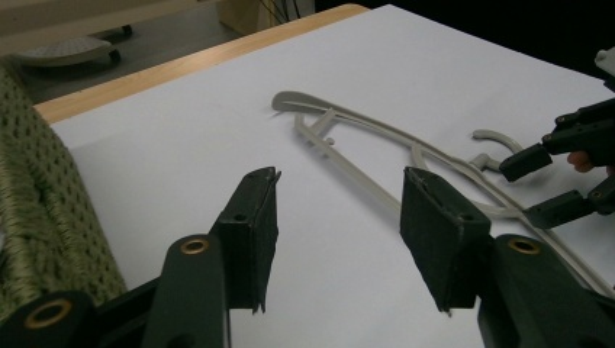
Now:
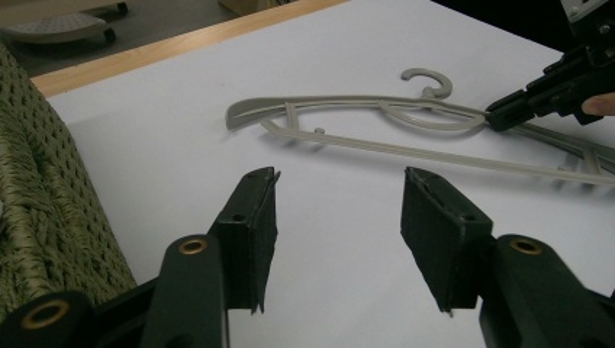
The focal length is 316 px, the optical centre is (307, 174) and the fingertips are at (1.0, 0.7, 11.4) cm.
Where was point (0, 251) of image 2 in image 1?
[0, 281]
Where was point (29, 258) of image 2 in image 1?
[27, 287]
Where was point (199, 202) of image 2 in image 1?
[197, 221]
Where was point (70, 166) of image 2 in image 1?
[71, 191]
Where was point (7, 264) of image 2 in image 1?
[7, 293]
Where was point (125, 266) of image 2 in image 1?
[123, 287]
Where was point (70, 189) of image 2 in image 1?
[70, 214]
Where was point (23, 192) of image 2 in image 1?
[24, 223]
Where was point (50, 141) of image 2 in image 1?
[52, 168]
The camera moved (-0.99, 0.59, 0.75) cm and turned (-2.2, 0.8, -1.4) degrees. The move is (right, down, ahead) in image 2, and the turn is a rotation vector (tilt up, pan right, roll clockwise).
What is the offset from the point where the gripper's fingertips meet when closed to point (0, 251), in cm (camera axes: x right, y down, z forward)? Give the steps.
Match in image 1: (0, 281)
Lens distortion: small, but the point shifts too little to triangulate reliably
Estimated depth ≈ 10.8 cm
Right of the camera = (x - centre x) * depth / focal length = (0 - 307) * 10.8 / 316 = -10.5 cm
Down from the camera = (y - centre y) * depth / focal length = (251 - 174) * 10.8 / 316 = 2.6 cm
From the fingertips = (right, down, depth) - fingertips = (-10.5, 2.6, 10.8) - (1.0, 0.7, 11.4) = (-11.5, 1.9, -0.6) cm
If I closed now, would that point be between the fingertips? no
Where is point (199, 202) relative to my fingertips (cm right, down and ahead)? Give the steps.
Match in image 1: (197, 221)
Lens distortion: small
With the camera's turn undone = (197, 221) rotated by (2.2, -0.8, 1.4) degrees = (192, 206)
Shift in x = 192 - 199 = -7 px, too small to triangulate
Estimated depth ≈ 27.0 cm
Right of the camera = (x - centre x) * depth / focal length = (199 - 307) * 27.0 / 316 = -9.2 cm
Down from the camera = (y - centre y) * depth / focal length = (202 - 174) * 27.0 / 316 = 2.4 cm
From the fingertips = (right, down, depth) - fingertips = (-9.2, 2.4, 27.0) - (1.0, 0.7, 11.4) = (-10.2, 1.7, 15.6) cm
If I closed now, would that point be between the fingertips? no
